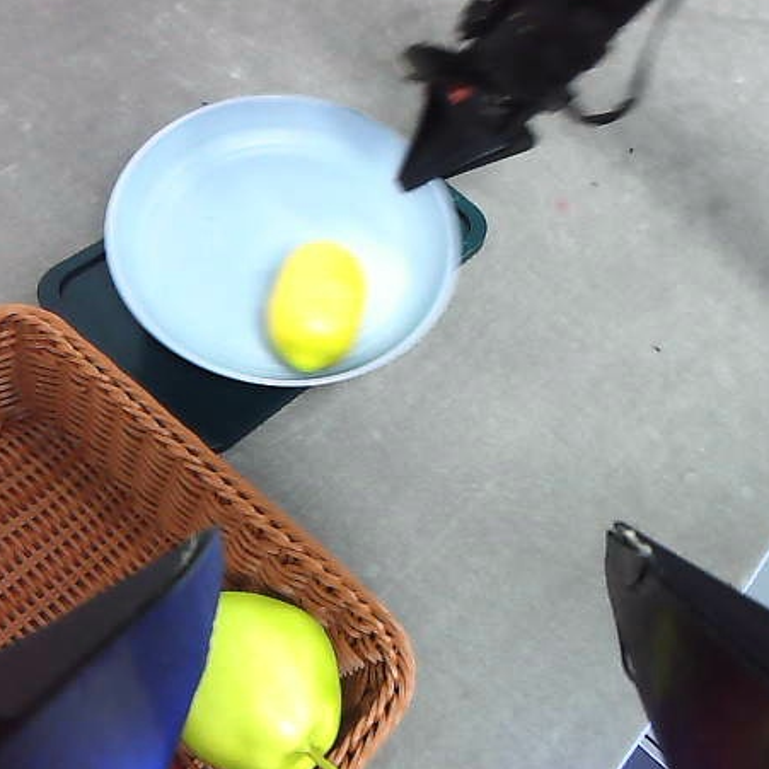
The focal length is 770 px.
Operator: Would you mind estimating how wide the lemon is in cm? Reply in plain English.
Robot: To fit around the lemon, the fingers should spread 6 centimetres.
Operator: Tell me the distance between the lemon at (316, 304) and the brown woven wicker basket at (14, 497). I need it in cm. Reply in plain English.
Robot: In the real scene, the lemon and the brown woven wicker basket are separated by 19 centimetres, point to point.
